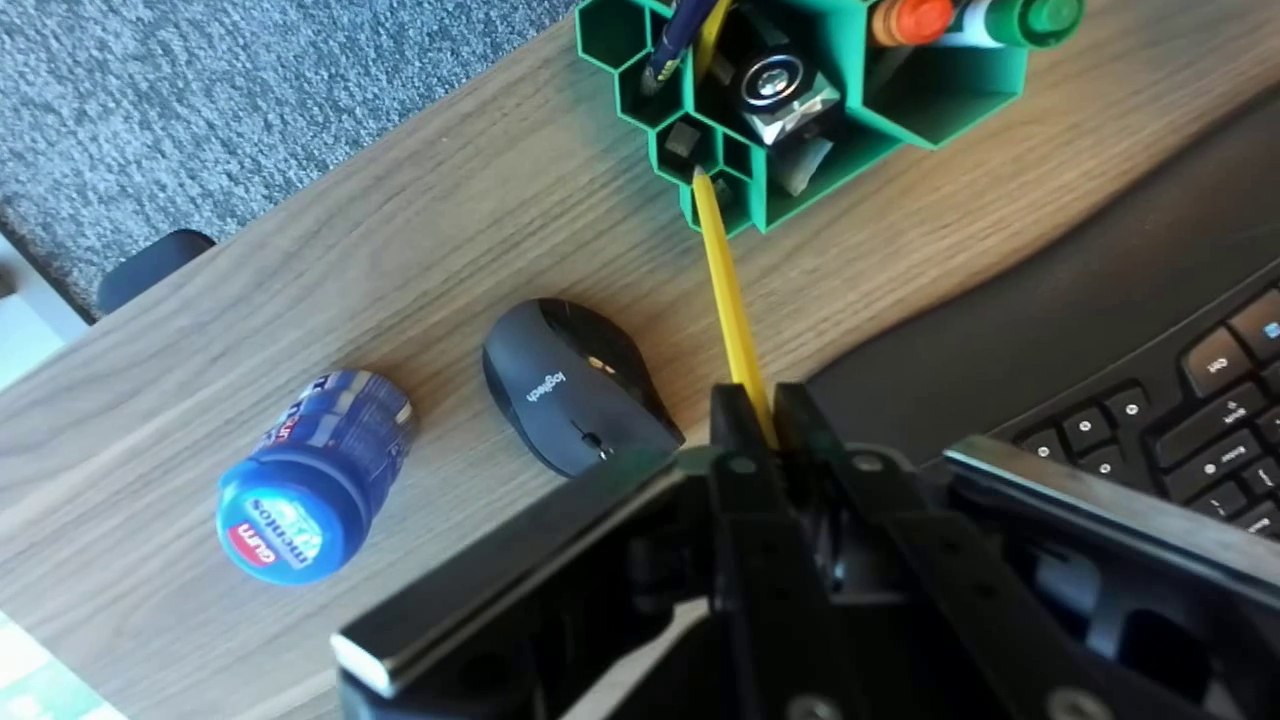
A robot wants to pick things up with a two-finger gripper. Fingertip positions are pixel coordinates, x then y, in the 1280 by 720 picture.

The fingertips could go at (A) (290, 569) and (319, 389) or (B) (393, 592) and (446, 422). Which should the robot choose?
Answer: A

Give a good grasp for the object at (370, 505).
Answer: [[223, 433], [397, 532]]

